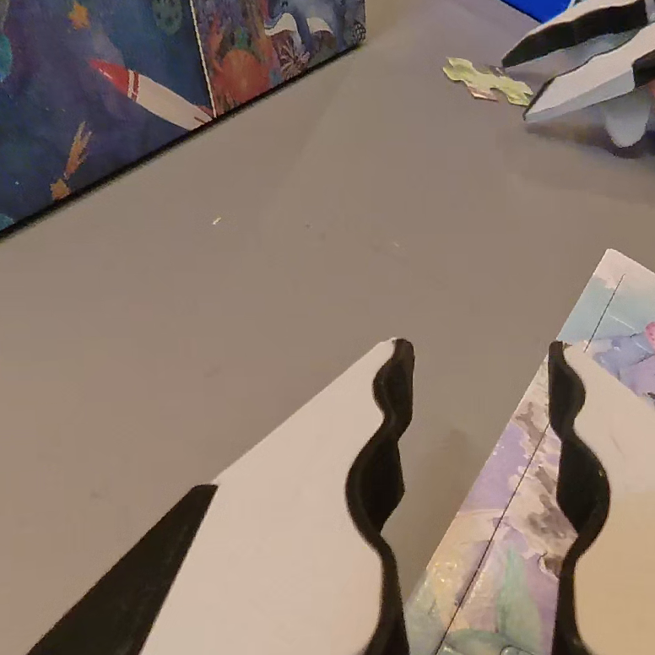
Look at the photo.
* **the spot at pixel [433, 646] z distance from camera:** 7 inches
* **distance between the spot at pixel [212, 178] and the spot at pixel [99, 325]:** 4 inches
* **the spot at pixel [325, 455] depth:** 4 inches
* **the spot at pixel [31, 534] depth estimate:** 7 inches
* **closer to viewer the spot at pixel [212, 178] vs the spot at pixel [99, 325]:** the spot at pixel [99, 325]
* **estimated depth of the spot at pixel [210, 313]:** 10 inches
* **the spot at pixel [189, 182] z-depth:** 11 inches
